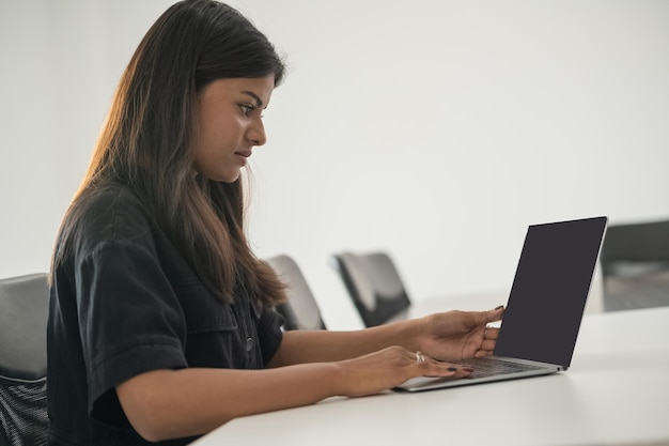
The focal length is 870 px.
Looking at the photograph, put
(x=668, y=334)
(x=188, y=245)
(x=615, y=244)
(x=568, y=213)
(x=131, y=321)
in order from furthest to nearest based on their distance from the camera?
(x=568, y=213)
(x=615, y=244)
(x=668, y=334)
(x=188, y=245)
(x=131, y=321)

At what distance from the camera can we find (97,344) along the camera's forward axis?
1097 mm

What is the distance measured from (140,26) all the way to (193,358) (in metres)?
4.35

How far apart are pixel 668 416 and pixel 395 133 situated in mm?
4613

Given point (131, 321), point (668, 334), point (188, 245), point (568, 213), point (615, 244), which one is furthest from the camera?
point (568, 213)

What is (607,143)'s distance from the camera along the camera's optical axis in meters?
5.31

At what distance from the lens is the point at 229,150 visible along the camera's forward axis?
4.59ft

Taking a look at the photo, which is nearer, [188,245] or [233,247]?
[188,245]

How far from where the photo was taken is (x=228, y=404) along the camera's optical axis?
109cm

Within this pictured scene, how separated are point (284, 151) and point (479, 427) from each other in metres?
4.58

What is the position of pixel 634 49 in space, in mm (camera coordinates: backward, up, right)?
(-5320, 1056, 1829)

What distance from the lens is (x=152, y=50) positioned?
1.37 meters

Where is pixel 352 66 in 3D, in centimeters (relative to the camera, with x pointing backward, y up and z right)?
(-541, 97, 11)

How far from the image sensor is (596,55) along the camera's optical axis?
532cm

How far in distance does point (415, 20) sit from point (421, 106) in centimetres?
53

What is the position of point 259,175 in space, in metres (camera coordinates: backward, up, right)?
(-5.33, 0.29, -0.46)

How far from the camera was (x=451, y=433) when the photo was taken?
866mm

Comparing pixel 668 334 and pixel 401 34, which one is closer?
pixel 668 334

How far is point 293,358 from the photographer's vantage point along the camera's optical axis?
167cm

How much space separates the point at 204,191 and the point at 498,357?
587mm

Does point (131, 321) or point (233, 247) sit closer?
point (131, 321)

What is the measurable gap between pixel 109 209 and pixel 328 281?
4.19 metres

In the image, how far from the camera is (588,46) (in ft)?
17.5
